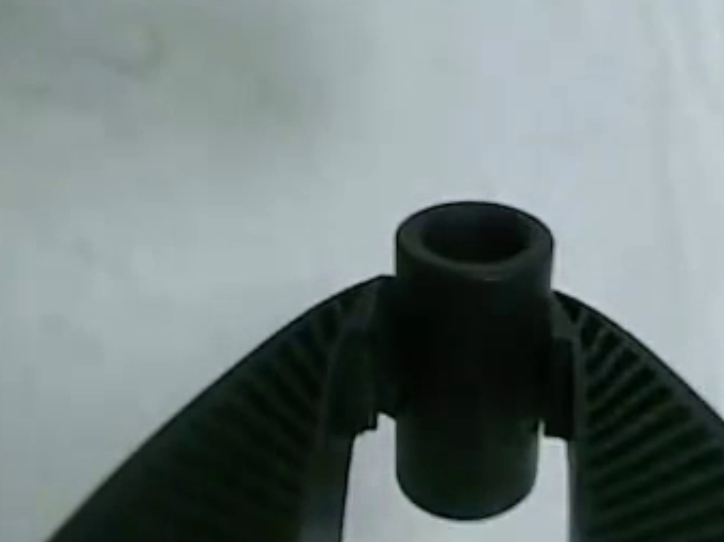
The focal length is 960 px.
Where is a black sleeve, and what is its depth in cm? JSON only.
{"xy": [470, 360], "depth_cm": 11.9}
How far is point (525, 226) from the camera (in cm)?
12.5
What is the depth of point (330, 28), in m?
0.185
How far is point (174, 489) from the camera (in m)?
0.091
